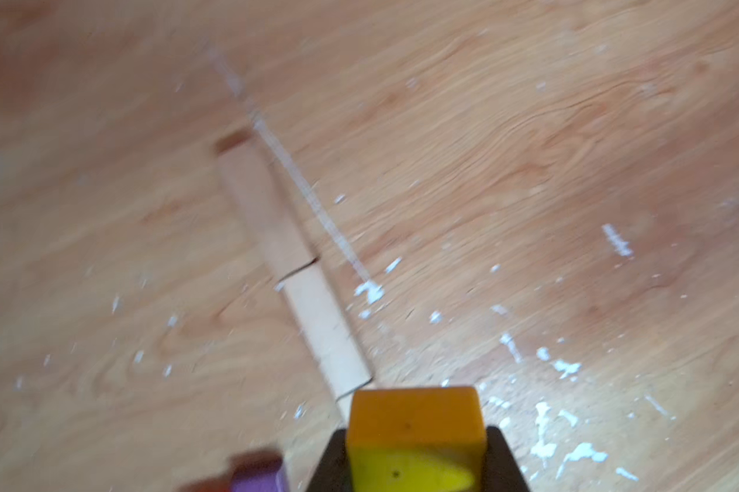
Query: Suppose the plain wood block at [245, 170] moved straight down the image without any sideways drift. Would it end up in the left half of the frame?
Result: Yes
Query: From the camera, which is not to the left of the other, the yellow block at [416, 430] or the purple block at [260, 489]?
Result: The yellow block
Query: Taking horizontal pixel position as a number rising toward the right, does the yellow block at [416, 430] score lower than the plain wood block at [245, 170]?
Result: No
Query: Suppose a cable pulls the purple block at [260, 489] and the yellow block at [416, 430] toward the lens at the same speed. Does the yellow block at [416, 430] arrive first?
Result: Yes
